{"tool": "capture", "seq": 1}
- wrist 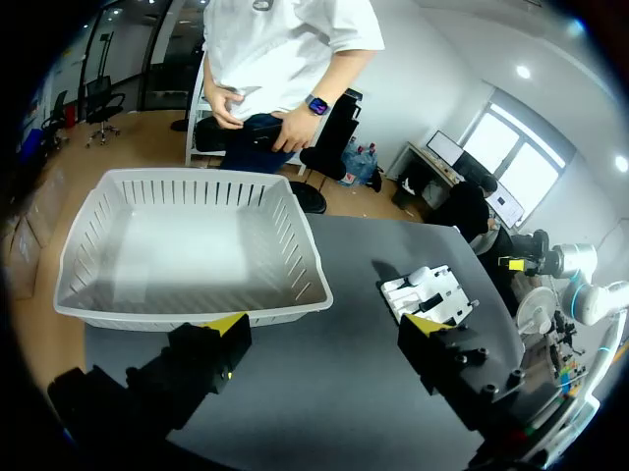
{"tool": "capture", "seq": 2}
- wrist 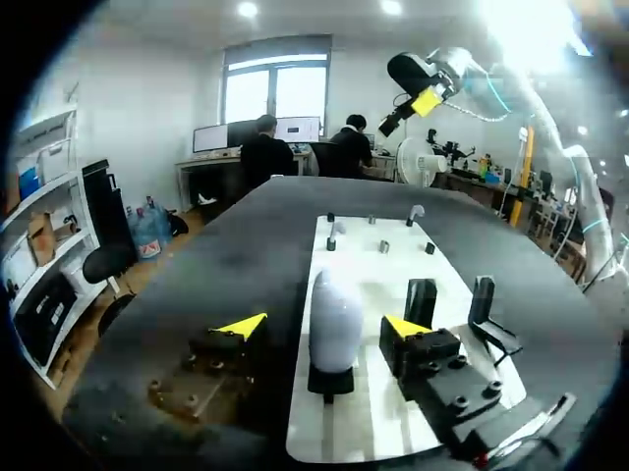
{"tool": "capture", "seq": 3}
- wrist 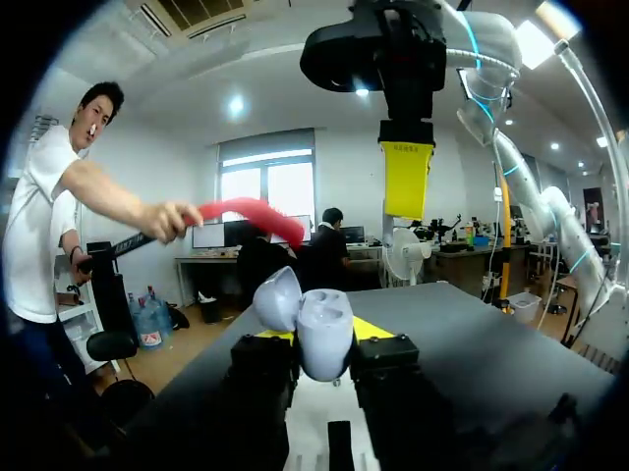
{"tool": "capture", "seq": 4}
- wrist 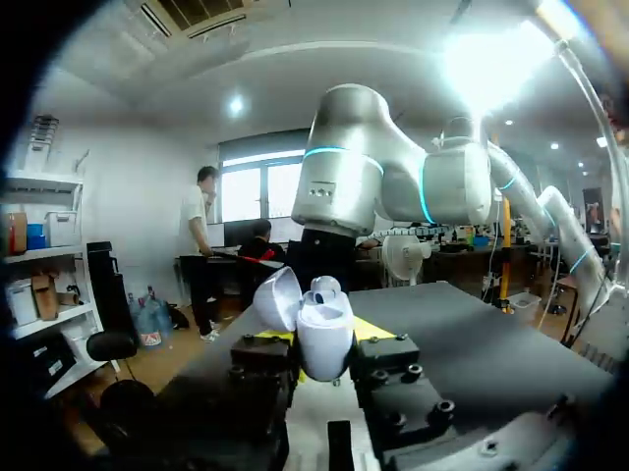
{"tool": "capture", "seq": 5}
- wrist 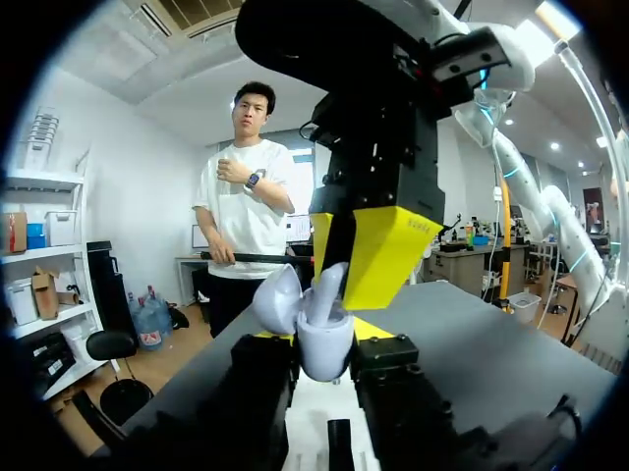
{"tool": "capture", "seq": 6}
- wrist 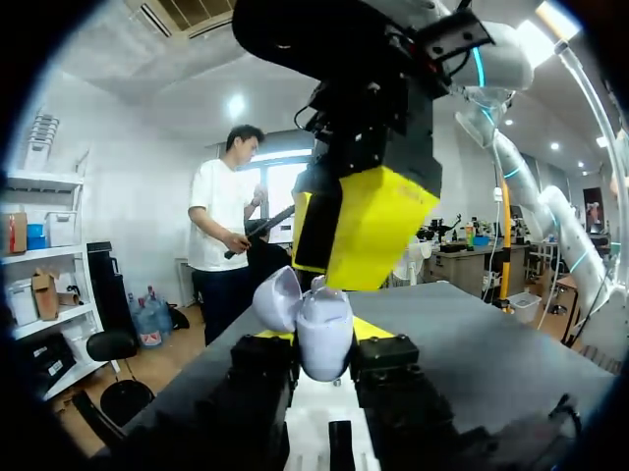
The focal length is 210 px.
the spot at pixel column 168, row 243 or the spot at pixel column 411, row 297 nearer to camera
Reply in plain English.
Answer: The spot at pixel column 411, row 297, it seems.
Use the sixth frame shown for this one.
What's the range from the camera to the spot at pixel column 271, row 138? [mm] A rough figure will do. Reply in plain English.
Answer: I'd estimate 2887 mm.
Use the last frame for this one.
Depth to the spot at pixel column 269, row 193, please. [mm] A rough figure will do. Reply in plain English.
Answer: Roughly 3038 mm.
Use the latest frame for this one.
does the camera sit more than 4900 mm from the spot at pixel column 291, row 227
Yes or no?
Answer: no
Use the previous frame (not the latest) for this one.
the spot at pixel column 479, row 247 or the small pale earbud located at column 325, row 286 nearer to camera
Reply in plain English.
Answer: The small pale earbud located at column 325, row 286, by the look of it.
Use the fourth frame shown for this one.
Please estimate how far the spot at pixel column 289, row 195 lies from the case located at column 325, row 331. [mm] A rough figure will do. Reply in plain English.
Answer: About 3047 mm.
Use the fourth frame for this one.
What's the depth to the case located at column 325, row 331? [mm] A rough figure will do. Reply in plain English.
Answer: Around 89 mm.
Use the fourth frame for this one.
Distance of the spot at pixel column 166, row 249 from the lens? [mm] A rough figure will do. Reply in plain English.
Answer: Maybe 2139 mm.
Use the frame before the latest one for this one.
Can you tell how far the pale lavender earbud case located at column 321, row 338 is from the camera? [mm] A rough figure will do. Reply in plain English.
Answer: Roughly 77 mm from the viewpoint.
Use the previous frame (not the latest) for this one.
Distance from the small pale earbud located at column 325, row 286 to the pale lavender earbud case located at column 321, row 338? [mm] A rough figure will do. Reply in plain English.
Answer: Roughly 22 mm in a straight line.
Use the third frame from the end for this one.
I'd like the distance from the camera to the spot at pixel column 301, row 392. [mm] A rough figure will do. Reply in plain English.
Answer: Estimated at 221 mm.
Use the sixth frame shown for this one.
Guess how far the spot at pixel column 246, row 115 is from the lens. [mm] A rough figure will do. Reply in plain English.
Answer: Approximately 2323 mm.
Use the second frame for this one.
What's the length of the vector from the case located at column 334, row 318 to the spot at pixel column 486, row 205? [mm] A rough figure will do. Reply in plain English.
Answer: Estimated: 1810 mm.
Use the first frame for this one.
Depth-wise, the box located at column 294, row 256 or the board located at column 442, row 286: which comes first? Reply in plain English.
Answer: The box is the nearer one.
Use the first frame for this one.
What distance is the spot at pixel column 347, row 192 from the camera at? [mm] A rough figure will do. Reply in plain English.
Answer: Close to 2205 mm.
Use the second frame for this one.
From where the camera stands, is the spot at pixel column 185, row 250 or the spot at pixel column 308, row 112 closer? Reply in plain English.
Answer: The nearer one is the spot at pixel column 185, row 250.
